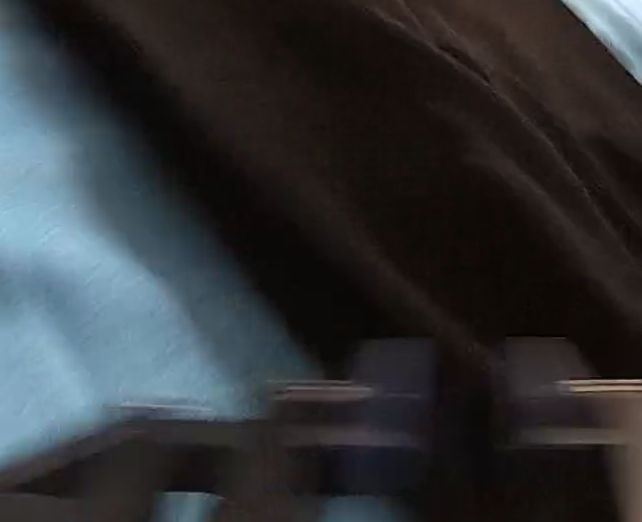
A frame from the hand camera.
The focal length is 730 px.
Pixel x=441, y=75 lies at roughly 17.8 cm from the camera.
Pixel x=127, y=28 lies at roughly 16.4 cm from the camera.
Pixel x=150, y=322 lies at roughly 14.0 cm from the camera.
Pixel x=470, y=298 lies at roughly 16.0 cm from the camera.
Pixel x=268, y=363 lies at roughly 14.8 cm from the camera.
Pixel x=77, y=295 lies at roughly 13.4 cm from the camera.
